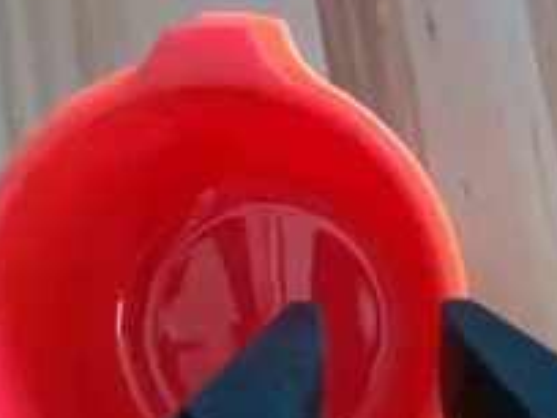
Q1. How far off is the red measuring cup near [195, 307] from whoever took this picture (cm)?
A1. 17.7 cm

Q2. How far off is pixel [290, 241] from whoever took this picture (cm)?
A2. 17.1 cm

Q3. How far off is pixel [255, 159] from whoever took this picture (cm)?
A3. 16.2 cm

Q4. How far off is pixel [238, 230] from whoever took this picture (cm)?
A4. 17.4 cm

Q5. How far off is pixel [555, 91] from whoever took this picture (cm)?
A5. 18.1 cm

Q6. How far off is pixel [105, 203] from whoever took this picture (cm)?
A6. 16.3 cm

